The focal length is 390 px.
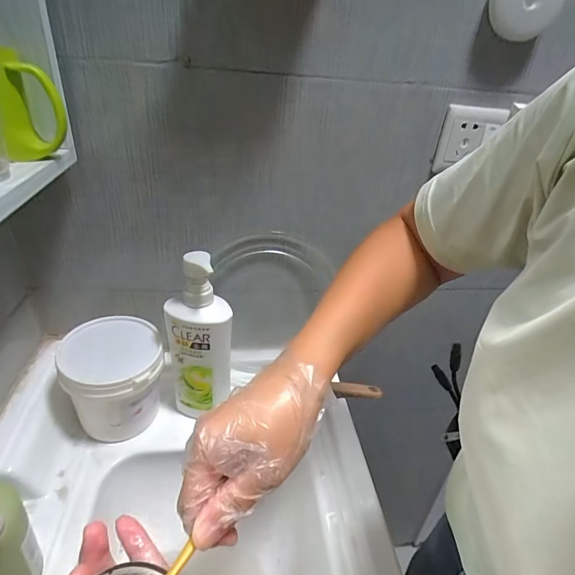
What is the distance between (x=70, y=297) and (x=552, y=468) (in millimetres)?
606

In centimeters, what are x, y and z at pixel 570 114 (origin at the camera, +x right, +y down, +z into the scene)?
(14.4, -8.8, 19.9)

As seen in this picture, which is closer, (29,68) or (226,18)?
(29,68)

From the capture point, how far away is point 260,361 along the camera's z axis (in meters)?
0.644

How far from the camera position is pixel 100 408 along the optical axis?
485 mm

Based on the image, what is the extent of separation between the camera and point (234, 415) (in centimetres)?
23.3

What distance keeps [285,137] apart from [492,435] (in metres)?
0.413

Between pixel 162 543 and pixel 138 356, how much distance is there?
25.6cm

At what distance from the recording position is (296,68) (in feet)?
1.480

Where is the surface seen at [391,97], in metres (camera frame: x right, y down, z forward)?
(0.131, -0.240, 0.492)

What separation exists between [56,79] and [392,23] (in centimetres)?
38.3

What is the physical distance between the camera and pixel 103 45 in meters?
0.407

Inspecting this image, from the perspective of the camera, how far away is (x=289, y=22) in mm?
526

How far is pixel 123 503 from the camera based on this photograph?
50.7 centimetres

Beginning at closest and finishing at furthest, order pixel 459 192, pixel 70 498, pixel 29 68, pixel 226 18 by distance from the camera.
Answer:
pixel 459 192 → pixel 29 68 → pixel 226 18 → pixel 70 498

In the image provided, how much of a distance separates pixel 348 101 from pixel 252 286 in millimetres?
285

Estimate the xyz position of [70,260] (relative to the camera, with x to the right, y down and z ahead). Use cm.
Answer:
(-30.9, -3.8, 55.5)

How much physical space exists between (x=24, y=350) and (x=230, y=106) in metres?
0.464

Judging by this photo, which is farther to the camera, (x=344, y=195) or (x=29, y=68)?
(x=344, y=195)

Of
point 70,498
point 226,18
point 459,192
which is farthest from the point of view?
point 70,498

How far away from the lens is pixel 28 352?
0.585 meters

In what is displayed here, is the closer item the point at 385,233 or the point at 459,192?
the point at 459,192

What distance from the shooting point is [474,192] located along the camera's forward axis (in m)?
0.275
